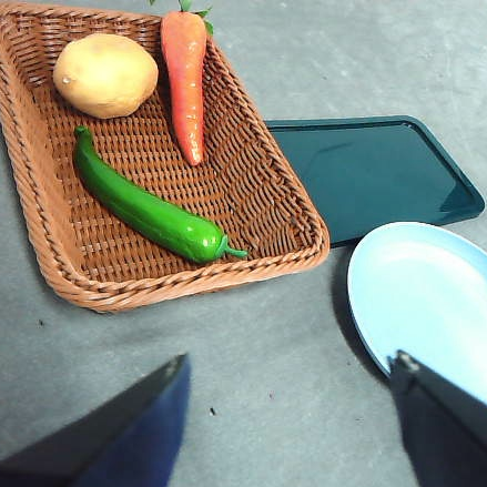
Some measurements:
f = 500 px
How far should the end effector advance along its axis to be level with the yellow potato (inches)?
Roughly 12.3 inches.

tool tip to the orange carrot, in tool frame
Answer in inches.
3.7 inches to the left, 2.6 inches up and 14.1 inches forward to get there.

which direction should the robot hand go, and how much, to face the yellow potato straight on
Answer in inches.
5.7 inches to the left and 2.9 inches up should do it.

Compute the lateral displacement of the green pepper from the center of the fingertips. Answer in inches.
Around 4.0 inches to the left.

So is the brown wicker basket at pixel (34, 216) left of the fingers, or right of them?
I'm going with left.

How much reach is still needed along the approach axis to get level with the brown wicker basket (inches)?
It's 7.1 inches.

